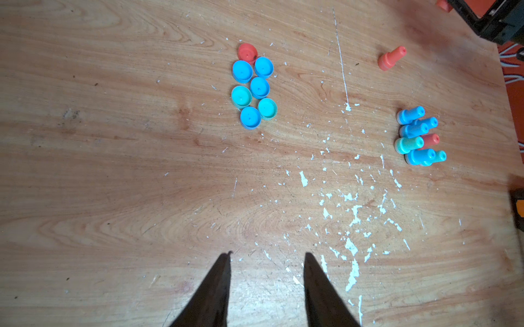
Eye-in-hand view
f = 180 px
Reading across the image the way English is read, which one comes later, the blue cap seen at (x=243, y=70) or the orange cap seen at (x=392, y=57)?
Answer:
the orange cap
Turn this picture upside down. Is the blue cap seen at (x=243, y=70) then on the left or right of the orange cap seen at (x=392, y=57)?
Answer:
right
